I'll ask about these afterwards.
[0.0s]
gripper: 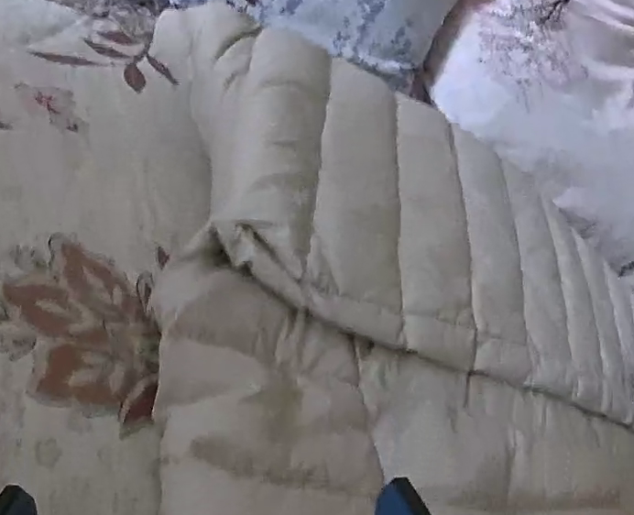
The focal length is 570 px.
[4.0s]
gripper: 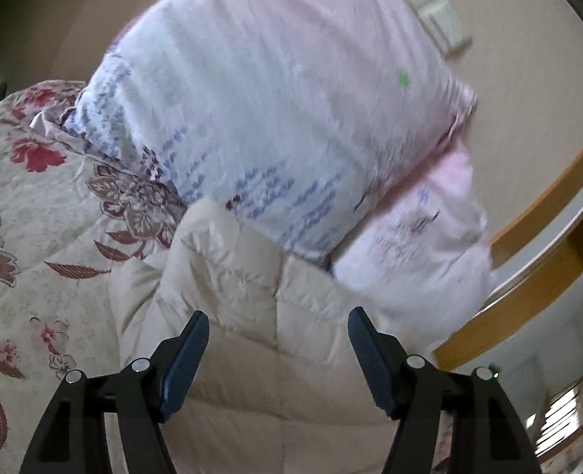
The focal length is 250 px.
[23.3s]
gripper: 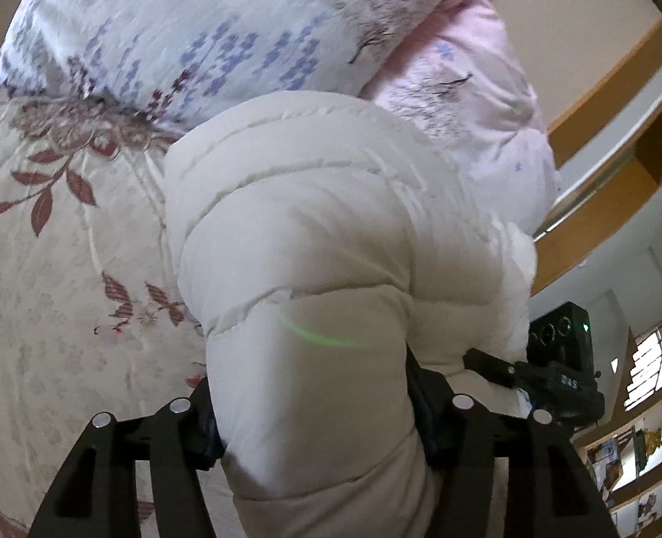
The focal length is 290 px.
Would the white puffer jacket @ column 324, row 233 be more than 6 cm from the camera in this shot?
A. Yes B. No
A.
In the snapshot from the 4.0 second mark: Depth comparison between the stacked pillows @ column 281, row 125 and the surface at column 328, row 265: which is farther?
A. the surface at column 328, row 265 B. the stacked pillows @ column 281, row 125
A.
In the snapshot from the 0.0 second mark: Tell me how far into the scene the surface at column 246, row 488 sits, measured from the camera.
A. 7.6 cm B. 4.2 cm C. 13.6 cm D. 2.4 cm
C.
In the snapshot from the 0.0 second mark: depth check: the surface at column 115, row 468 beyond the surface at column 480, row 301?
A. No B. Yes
A.
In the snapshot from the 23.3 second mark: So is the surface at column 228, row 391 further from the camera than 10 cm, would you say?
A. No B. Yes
A.
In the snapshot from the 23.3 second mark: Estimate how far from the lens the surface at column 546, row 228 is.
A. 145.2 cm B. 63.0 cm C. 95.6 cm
A.
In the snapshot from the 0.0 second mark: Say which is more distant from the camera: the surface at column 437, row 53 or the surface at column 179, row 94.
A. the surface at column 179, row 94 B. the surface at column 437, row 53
B.
